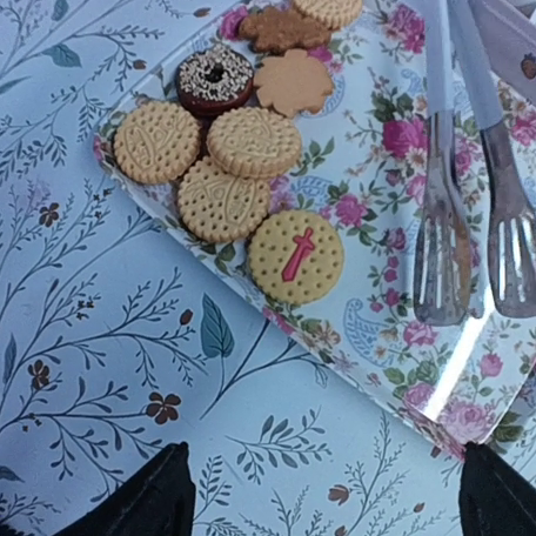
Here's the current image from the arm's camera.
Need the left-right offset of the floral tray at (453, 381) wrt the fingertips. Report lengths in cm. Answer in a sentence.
The left-right offset of the floral tray with respect to the end effector is 7.1 cm right.
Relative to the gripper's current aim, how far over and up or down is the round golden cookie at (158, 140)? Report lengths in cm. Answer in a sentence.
Centering the claw on the round golden cookie at (158, 140) means moving it 9.0 cm left and 6.4 cm up.
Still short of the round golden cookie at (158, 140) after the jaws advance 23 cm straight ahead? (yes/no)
no
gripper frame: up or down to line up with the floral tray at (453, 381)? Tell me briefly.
Move down.
